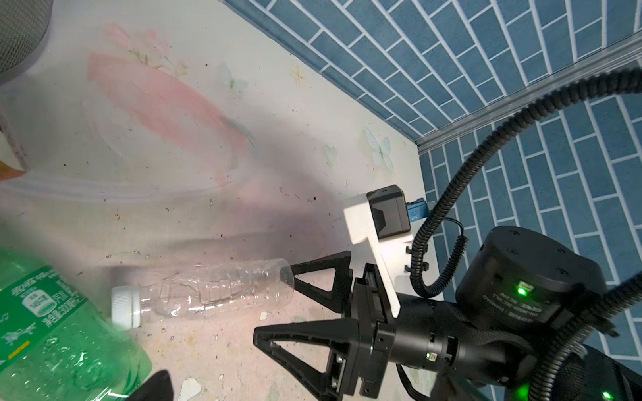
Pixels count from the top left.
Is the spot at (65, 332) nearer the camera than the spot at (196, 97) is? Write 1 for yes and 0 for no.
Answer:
1
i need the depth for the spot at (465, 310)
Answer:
21.2 cm
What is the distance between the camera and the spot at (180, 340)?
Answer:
23.3 cm
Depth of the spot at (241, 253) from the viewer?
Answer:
30.5 cm
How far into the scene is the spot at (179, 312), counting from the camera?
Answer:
21.9 cm
